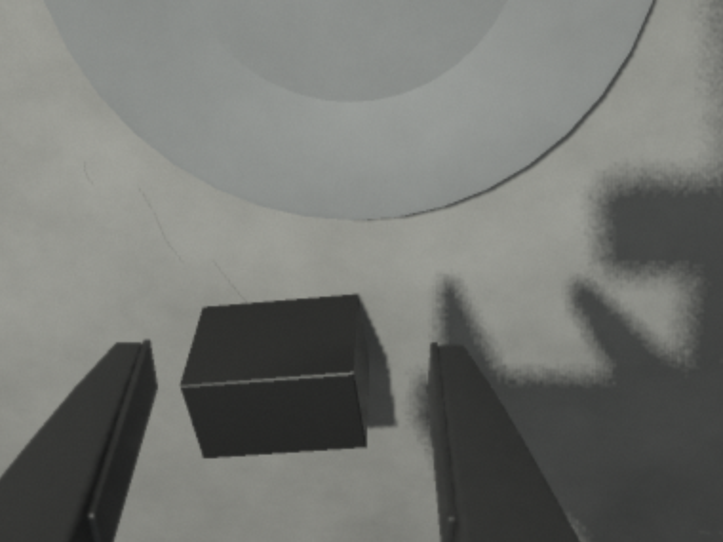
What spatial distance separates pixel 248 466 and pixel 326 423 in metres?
0.12

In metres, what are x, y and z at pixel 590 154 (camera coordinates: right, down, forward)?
(0.097, -0.049, 0.375)

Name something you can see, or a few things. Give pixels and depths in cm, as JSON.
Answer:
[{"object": "box", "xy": [278, 377], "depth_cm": 37.5}, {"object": "plate", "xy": [349, 50], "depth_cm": 34.9}]

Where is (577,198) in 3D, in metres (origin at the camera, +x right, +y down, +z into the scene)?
(0.094, -0.032, 0.387)

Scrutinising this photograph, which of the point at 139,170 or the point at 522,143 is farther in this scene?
the point at 139,170

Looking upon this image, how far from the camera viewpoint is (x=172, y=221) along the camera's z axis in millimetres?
400

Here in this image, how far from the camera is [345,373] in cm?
37.2

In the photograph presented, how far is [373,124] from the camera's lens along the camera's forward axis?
0.36 metres

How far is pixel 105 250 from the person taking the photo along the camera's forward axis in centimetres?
41.0

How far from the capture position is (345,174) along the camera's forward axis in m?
0.37

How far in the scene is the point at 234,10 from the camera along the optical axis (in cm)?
34.1

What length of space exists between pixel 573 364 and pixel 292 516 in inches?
7.41

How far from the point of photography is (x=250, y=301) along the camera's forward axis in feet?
1.39

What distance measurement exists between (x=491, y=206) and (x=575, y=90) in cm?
6.8

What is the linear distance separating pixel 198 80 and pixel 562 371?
22.6cm

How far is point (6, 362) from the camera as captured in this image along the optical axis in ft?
1.48
